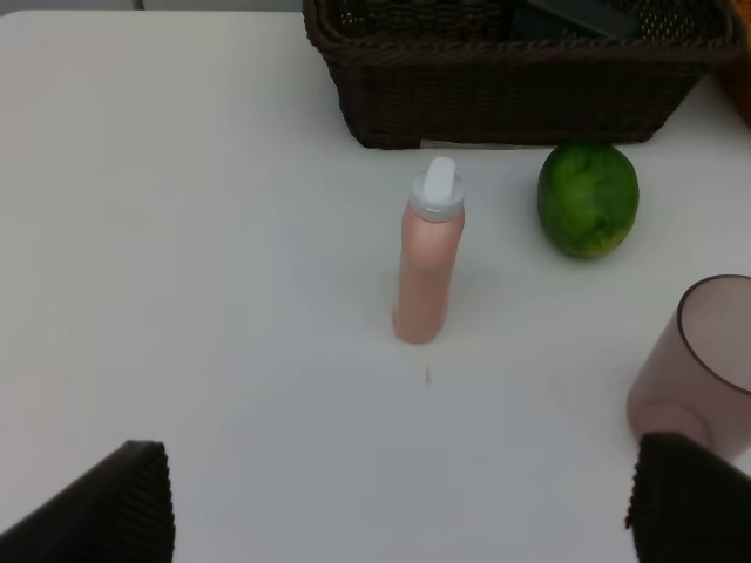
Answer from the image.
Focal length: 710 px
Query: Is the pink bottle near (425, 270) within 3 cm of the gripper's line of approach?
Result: no
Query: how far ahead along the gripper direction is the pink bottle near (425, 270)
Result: 0.239 m
